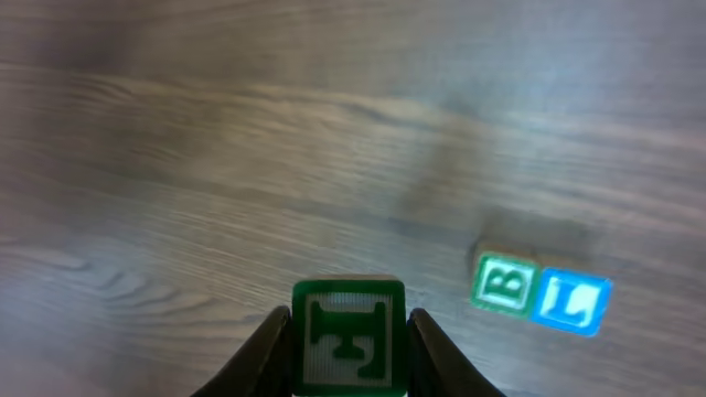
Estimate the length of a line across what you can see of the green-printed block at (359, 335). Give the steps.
Real size ≈ 2.6 cm
Opposite edges: (297, 335), (406, 335)
Size in the image = 406 - 297 = 109 px
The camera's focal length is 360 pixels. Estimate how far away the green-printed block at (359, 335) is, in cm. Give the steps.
Distance = focal length · real size / size in the image = 360 · 2.6 / 109 = 8.6 cm
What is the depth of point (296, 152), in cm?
23.6
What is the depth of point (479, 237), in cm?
20.8
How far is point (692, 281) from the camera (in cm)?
18.0
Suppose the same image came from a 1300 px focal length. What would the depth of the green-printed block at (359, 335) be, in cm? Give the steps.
Distance = focal length · real size / size in the image = 1300 · 2.6 / 109 = 31.0 cm
